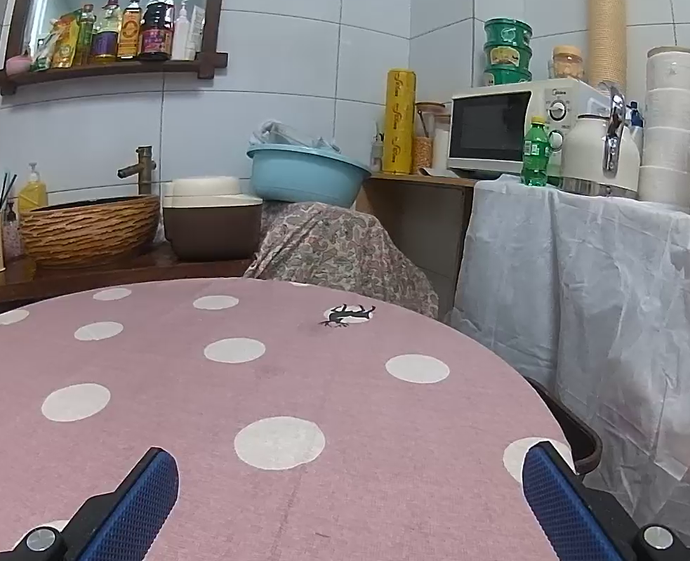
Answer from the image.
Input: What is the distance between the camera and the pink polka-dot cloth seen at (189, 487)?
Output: About 24.6 centimeters
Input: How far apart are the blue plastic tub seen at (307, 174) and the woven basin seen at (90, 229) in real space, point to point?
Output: About 54.7 centimeters
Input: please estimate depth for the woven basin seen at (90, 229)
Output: About 83.2 centimeters
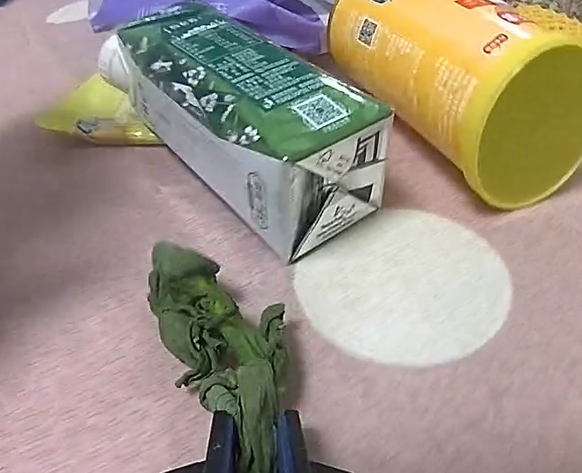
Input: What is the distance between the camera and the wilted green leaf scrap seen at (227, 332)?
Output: About 14.1 centimeters
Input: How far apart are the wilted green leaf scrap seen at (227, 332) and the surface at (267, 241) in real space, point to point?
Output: About 4.5 centimeters
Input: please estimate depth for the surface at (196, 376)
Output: About 13.8 centimeters
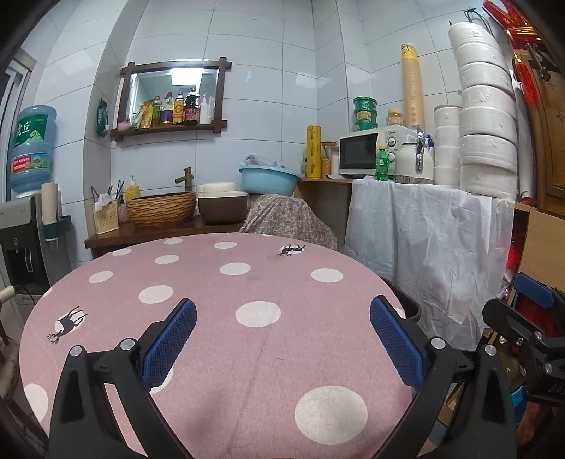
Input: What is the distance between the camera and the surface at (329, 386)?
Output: About 18.0 centimeters
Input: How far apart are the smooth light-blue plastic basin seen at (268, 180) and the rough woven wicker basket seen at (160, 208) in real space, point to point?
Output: About 54.6 centimeters
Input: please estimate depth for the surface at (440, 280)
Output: About 52.9 centimeters
